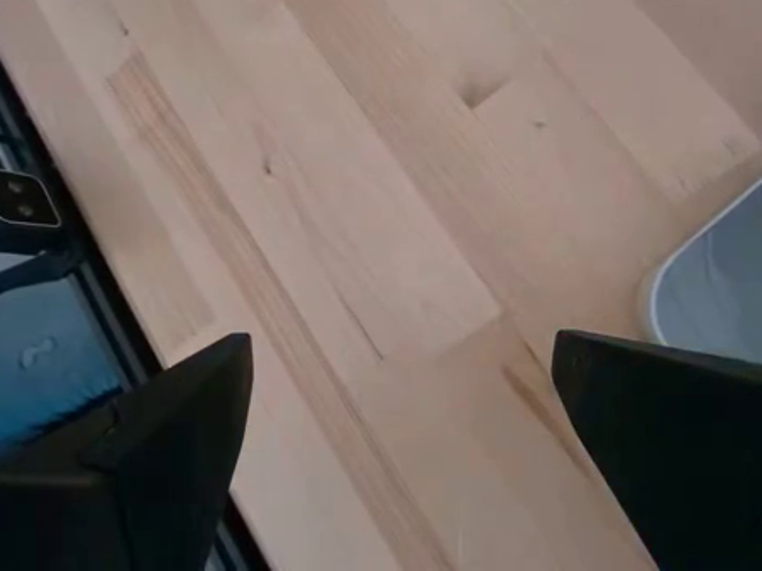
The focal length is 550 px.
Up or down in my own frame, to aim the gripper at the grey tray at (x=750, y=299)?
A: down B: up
A
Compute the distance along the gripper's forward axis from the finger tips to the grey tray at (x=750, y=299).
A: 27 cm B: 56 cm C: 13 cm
C
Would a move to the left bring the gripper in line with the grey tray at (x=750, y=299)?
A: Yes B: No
B
